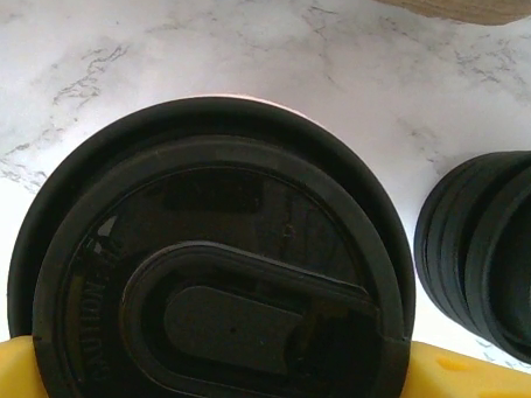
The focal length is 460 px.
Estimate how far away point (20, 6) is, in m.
0.21
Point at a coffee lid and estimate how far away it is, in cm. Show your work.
Location: (217, 307)
Opposite edges: (11, 280), (412, 280)
Apparent size = 412 - 11 = 401 px
Real size: about 8.3 cm
Distance = focal length * real size / apparent size = 460 * 8.3 / 401 = 9.5 cm
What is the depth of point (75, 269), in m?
0.09
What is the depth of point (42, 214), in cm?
9.6
